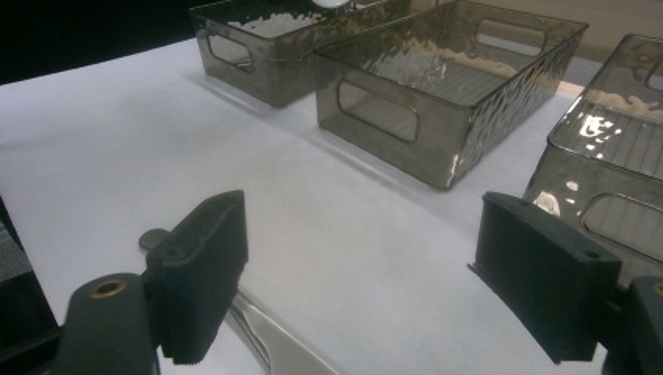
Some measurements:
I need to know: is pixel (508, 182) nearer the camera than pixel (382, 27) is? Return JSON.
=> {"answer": true}
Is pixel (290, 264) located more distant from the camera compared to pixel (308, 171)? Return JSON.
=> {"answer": false}
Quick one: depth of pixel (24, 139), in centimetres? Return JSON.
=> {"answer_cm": 33.1}
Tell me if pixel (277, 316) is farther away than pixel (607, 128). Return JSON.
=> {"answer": false}
